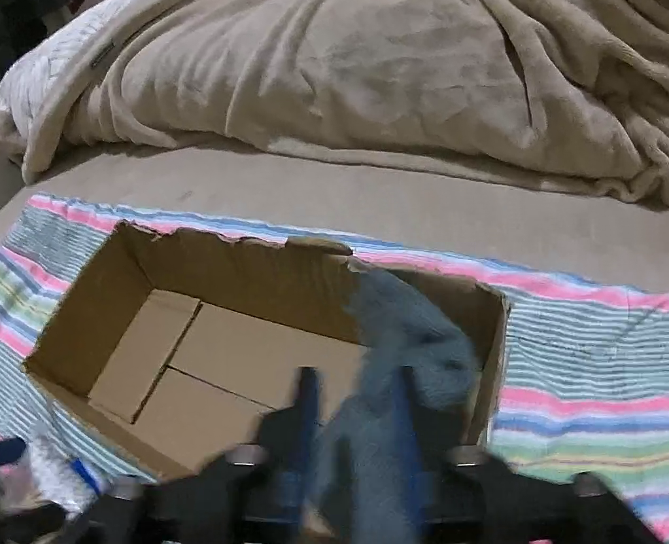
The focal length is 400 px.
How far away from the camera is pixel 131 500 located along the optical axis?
63 mm

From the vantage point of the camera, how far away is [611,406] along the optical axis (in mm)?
180

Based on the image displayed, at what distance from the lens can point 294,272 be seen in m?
0.211

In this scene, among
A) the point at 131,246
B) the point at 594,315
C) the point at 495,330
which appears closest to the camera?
the point at 495,330

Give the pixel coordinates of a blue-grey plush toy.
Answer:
(406,362)

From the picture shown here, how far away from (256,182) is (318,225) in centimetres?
10.6

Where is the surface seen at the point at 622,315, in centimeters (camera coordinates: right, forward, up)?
(18.4, 20.9, -2.8)

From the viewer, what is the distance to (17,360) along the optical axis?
288 mm

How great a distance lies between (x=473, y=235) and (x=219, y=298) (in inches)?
8.09

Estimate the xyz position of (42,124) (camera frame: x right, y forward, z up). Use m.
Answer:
(-0.460, 0.478, 0.230)

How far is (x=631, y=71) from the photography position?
9.97 inches

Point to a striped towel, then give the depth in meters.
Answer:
(655,407), 0.168 meters

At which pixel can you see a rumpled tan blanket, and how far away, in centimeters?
[426, 41], 31.6 centimeters

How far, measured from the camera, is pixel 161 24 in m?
0.462

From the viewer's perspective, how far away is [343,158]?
40.7 cm

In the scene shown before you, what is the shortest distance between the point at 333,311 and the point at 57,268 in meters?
0.340

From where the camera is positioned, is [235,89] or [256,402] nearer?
[256,402]

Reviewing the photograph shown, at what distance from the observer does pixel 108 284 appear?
25.3 centimetres

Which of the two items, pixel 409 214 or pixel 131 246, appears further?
pixel 409 214

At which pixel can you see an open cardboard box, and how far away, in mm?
(112, 328), 262 mm

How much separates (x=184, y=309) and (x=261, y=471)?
21.8 cm
